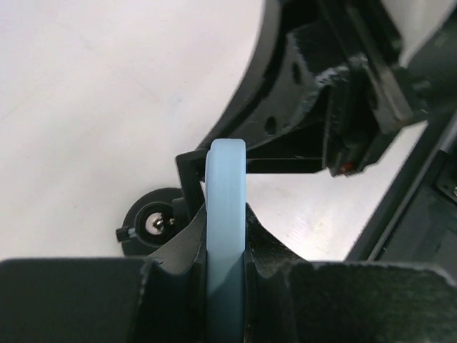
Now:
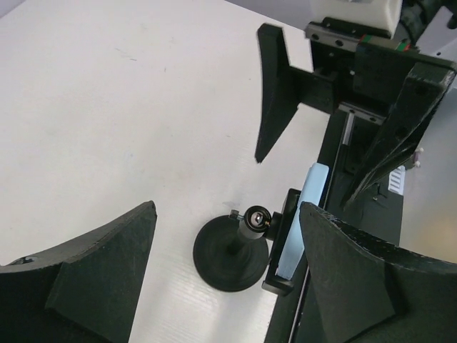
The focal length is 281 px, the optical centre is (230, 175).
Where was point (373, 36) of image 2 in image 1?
moved
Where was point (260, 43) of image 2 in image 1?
moved
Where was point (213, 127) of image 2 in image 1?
hidden
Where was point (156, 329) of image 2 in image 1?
hidden
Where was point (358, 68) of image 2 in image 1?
moved
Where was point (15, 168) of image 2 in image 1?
[58, 57]
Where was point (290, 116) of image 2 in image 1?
moved
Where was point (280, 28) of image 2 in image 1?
moved
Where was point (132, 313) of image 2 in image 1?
on the gripper
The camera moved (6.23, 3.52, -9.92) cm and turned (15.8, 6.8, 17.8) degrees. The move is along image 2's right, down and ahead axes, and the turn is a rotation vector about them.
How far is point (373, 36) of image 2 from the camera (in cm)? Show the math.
Same point in image 1: it moved, so can't triangulate
Depth by eye ≈ 18.8 cm
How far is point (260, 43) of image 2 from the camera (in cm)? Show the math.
Same point in image 1: it moved, so can't triangulate
Depth by eye ≈ 22.3 cm
